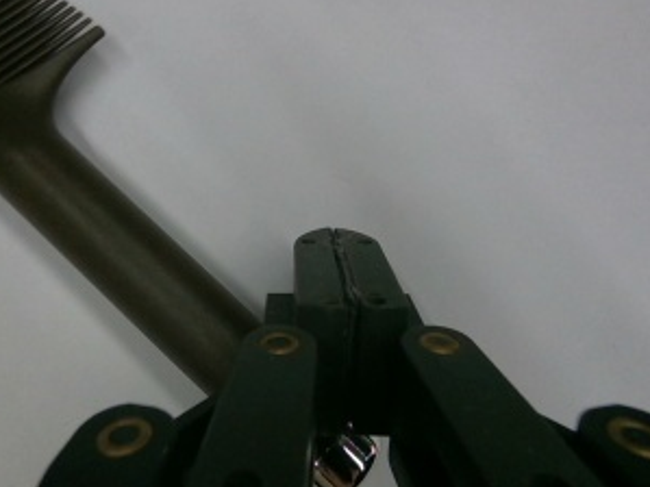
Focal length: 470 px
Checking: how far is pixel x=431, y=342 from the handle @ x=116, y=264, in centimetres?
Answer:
roughly 5.6 cm
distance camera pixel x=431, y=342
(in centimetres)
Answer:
roughly 7.3 cm
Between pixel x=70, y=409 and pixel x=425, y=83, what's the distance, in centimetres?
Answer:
roughly 12.4 cm
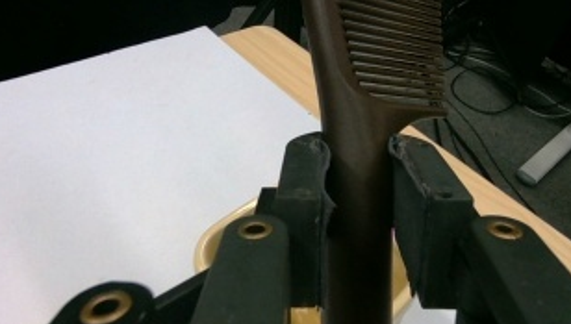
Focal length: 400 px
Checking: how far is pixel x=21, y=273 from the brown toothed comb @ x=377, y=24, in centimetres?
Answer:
roughly 28.5 cm
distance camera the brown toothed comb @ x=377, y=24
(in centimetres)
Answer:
roughly 11.3 cm
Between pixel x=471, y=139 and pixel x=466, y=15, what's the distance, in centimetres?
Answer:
roughly 72.0 cm
